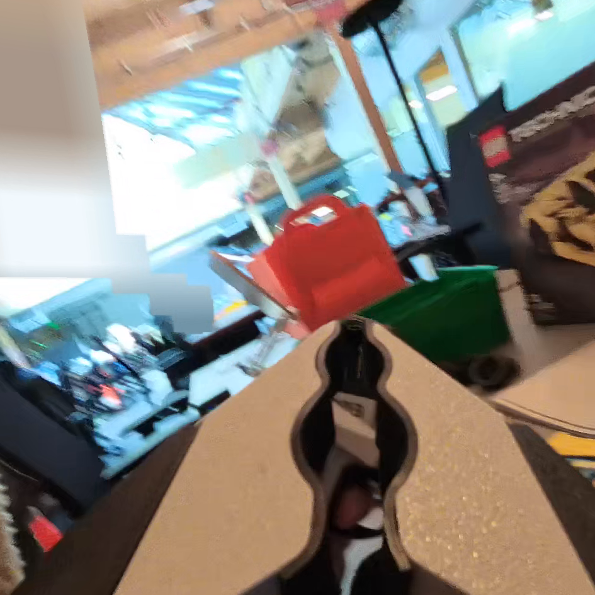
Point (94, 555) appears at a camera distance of 0.2ft.
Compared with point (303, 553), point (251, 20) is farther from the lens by 17.6ft.
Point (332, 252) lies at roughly 4.0ft from the camera.
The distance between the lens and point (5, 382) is 4.5ft.
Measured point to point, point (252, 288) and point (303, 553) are 3.6ft apart.
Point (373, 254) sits 4.1ft from the camera.
